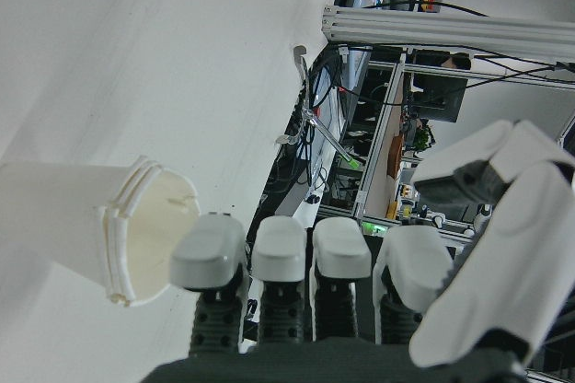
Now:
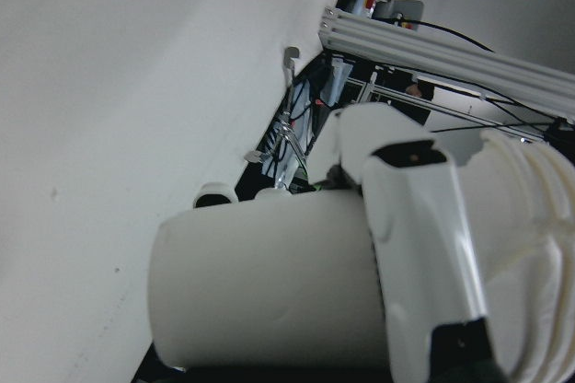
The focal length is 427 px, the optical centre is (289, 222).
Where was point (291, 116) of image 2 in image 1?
[312, 104]
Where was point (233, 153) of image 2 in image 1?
[265, 138]
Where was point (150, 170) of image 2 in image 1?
[204, 152]
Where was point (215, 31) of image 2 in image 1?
[233, 47]
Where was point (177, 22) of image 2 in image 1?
[205, 47]
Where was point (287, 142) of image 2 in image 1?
[313, 126]
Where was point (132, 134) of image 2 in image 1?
[188, 126]
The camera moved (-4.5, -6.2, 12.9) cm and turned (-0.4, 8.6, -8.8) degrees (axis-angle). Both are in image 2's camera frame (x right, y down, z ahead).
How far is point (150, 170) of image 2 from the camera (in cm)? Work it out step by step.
Match in image 1: (204, 152)
Lens distortion: small
With the camera's turn undone = (204, 152) rotated by (0.4, -8.6, 8.8) degrees = (148, 128)
Disparity in y = 128 - 170 = -42 px
Pixels from centre = 128 - 222 = -94 px
Depth = (focal length * move down - pixels from centre * move ahead) / disparity = (427 * (-6.2) - (-94) * 12.9) / (-42) = (-2647.4 - (-1212.6)) / (-42) = -1434.8 / (-42) = 34.2 cm
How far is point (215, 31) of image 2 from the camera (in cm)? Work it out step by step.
Match in image 1: (233, 47)
Lens distortion: small
With the camera's turn undone = (233, 47) rotated by (0.4, -8.6, 8.8) degrees = (195, 27)
Disparity in x = 195 - 215 = -20 px
Pixels from centre = 195 - 289 = -94 px
Depth = (focal length * move right - pixels from centre * move ahead) / disparity = (427 * (-4.5) - (-94) * 12.9) / (-20) = (-1921.5 - (-1212.6)) / (-20) = -708.9 / (-20) = 35.4 cm
